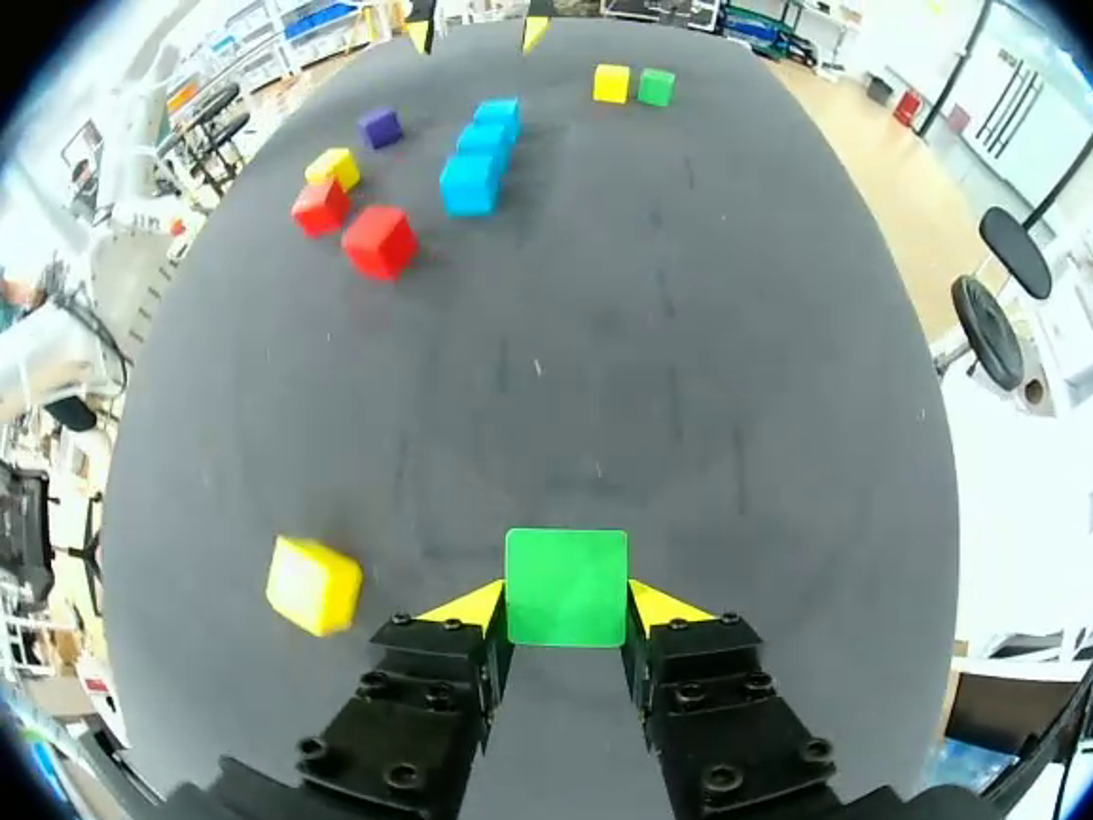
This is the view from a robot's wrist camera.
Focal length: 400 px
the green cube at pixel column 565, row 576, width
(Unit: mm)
Around 27 mm
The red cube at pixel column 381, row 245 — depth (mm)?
Around 180 mm
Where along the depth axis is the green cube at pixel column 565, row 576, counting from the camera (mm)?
Around 86 mm
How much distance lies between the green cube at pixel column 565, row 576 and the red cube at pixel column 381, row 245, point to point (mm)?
Around 197 mm
